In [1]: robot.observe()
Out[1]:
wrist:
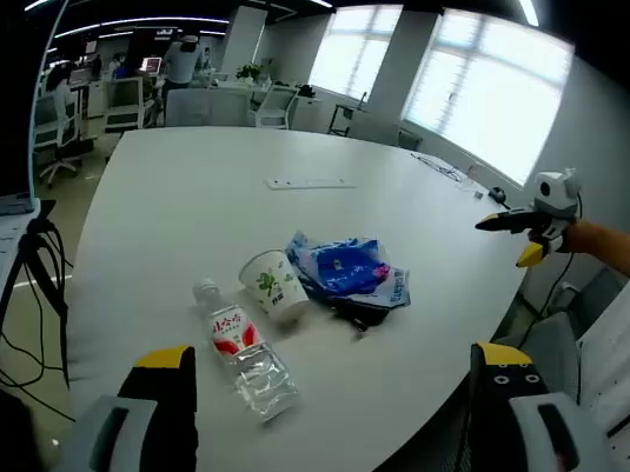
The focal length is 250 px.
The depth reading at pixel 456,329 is 36.7 cm.
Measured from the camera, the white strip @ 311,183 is 69.7 cm away.
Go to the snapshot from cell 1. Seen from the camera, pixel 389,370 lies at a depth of 28.3 cm.
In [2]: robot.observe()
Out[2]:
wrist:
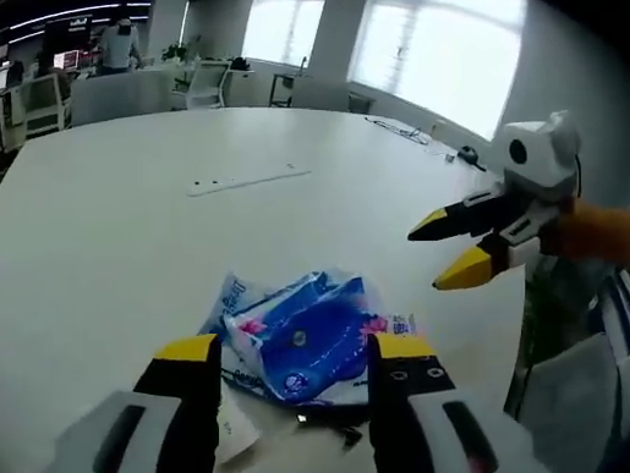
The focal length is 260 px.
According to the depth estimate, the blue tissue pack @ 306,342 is 21.7 cm from the camera.
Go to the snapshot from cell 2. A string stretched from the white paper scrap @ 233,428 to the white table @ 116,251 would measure 26.6 cm.
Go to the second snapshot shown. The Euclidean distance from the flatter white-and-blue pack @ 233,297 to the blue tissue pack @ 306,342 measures 8.9 cm.
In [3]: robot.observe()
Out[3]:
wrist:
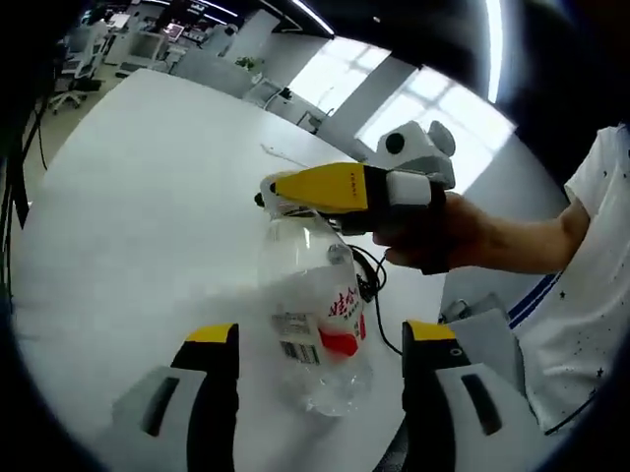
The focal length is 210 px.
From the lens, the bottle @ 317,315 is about 10.2 cm away.
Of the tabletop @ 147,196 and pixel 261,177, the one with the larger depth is pixel 261,177.
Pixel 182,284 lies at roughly 13.8 cm from the camera.
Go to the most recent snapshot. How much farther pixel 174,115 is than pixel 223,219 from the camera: 8.1 cm.
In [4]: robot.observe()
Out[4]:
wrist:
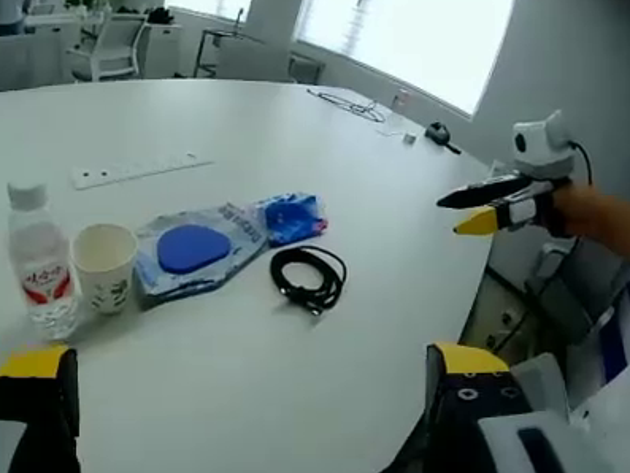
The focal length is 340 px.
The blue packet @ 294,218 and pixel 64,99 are 72.0 cm apart.
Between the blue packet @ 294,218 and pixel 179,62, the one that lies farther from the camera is pixel 179,62.
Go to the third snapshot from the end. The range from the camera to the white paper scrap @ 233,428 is 12.6 cm.
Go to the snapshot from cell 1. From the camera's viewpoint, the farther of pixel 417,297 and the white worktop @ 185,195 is the white worktop @ 185,195.
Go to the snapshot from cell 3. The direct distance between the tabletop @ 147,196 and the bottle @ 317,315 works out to 21.0 cm.
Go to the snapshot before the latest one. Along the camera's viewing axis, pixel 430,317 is 41.7 cm out.
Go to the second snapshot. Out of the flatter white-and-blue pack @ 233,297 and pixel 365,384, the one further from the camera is the flatter white-and-blue pack @ 233,297.
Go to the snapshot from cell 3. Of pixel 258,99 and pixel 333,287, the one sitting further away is pixel 258,99.
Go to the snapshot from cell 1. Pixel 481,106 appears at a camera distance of 194.0 cm.
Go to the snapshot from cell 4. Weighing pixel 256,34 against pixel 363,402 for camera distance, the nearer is pixel 363,402.
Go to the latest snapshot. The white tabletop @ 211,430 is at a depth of 25.9 cm.
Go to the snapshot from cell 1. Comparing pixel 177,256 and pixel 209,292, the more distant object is pixel 177,256.
